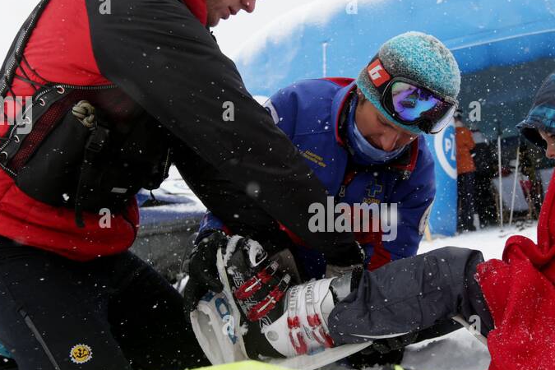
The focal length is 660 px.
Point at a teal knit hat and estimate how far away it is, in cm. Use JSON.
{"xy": [413, 69], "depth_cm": 146.4}
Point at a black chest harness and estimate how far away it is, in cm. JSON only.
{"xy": [67, 131], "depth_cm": 112.7}
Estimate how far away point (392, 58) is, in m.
1.490
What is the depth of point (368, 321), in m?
1.338
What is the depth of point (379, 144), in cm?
160.4
